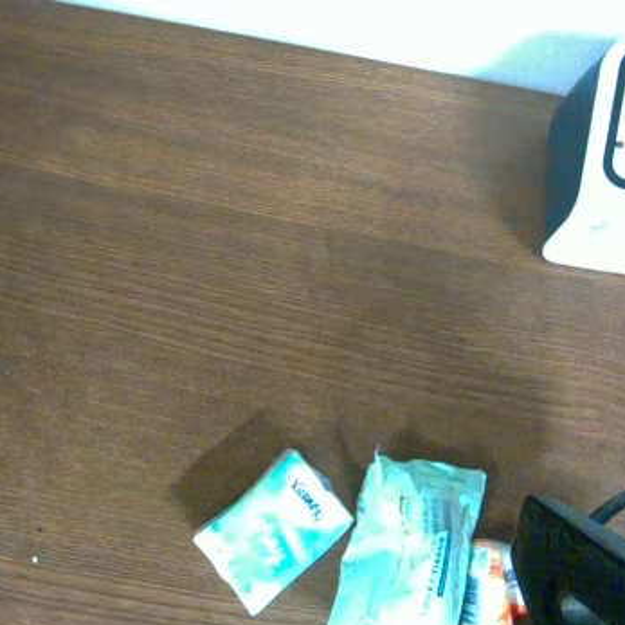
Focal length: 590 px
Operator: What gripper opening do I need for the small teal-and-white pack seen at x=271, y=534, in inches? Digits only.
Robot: 2.0
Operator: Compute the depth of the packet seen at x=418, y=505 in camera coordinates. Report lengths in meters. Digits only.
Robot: 0.314
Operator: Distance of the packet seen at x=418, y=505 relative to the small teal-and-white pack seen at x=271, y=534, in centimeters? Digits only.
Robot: 8.1
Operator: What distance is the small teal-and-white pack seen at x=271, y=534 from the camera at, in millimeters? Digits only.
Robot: 316
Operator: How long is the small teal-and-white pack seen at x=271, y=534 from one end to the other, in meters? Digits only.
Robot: 0.077
